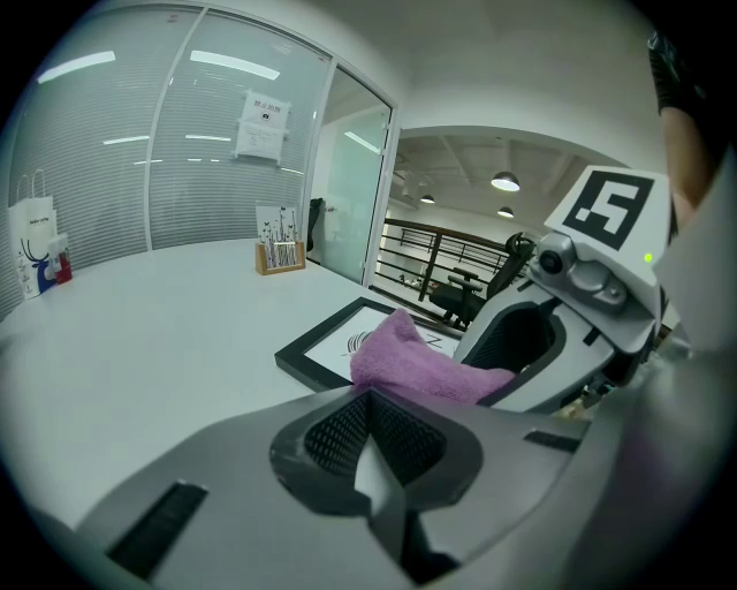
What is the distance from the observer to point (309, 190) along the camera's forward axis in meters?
1.294

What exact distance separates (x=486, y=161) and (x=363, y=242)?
3036mm

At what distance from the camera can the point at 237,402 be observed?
93 mm

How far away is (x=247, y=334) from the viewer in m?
0.158

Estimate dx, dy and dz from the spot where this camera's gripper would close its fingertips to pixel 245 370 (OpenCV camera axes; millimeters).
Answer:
(-107, 8, 9)

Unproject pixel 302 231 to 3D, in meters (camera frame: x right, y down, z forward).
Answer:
(-0.556, -0.562, 1.393)

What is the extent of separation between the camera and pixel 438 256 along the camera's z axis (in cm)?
205.0

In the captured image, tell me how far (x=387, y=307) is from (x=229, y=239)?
132.2 cm

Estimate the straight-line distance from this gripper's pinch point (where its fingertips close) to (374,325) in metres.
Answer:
0.097

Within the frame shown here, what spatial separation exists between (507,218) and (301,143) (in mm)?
3722

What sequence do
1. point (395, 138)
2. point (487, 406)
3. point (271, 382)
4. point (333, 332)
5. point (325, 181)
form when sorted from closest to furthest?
point (487, 406), point (271, 382), point (333, 332), point (395, 138), point (325, 181)

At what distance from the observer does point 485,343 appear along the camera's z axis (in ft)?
0.383

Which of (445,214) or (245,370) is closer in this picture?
(245,370)

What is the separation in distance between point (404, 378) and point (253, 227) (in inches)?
56.80

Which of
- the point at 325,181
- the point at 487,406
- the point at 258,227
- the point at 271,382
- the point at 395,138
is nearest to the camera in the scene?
the point at 487,406

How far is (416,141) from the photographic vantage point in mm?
2833

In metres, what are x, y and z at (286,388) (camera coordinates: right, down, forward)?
(-0.060, 0.070, 0.114)

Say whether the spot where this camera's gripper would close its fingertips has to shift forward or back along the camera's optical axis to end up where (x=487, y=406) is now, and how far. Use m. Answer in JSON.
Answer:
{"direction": "back", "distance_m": 0.028}

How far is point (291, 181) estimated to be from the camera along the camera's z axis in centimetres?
116.3

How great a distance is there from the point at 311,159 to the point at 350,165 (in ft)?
3.569

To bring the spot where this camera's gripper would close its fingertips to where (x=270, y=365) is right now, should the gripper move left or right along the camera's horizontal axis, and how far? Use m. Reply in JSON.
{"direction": "left", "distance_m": 0.090}

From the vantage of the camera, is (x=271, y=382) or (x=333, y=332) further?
(x=333, y=332)

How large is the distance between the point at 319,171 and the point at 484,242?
7.935ft

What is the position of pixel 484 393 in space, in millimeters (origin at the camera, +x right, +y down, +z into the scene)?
(75, 62, 90)

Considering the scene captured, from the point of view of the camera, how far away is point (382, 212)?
6.463 feet

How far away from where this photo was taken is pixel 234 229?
39.65 inches

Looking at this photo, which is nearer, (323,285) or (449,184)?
(323,285)
